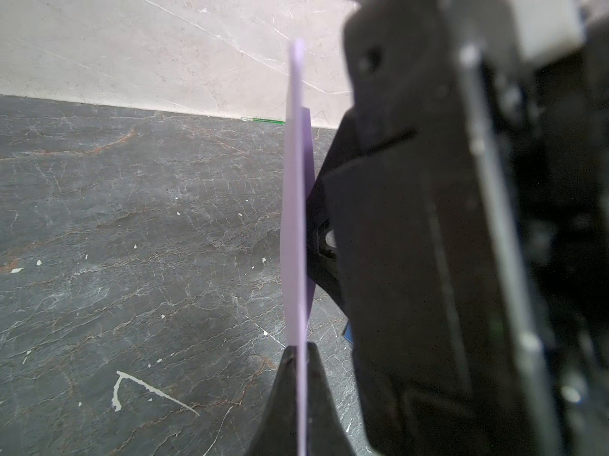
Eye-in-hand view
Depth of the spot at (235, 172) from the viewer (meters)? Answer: roughly 0.379 m
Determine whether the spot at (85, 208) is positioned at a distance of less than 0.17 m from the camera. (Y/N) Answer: N
